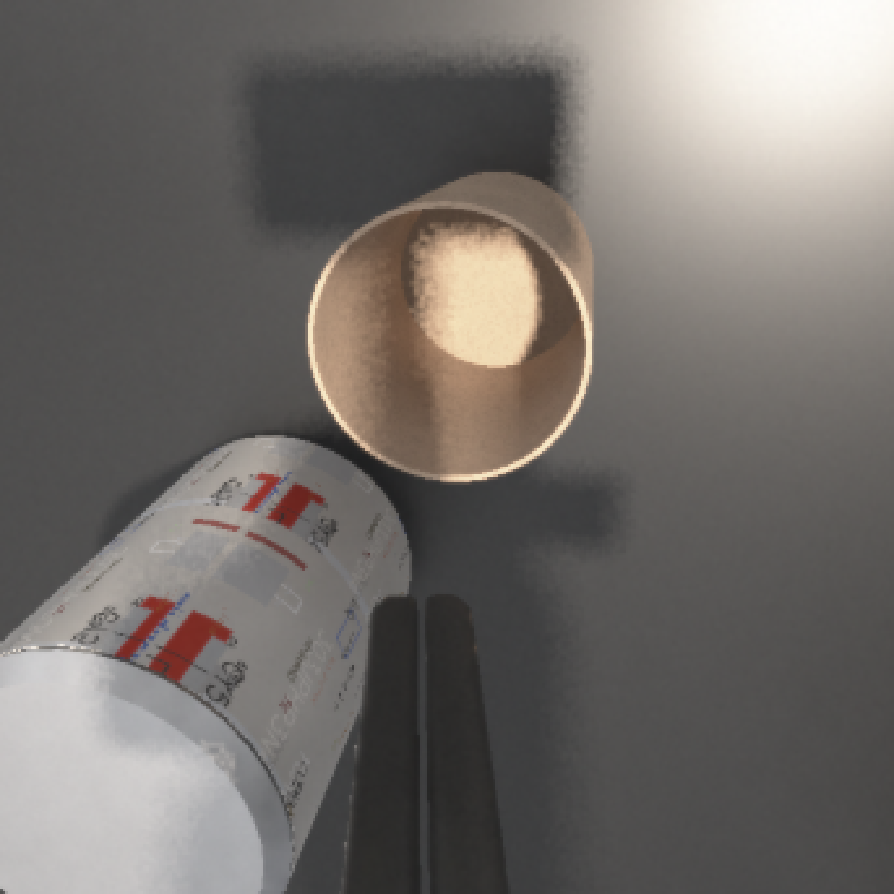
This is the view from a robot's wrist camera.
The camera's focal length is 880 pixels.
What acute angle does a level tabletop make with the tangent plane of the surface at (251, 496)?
90 deg
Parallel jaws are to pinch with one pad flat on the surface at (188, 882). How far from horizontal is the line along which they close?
90 deg
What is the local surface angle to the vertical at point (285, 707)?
0 deg
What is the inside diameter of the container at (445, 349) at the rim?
2.0 in
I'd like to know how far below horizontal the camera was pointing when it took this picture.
65 deg
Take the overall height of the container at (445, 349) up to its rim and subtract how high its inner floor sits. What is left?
2.6 in
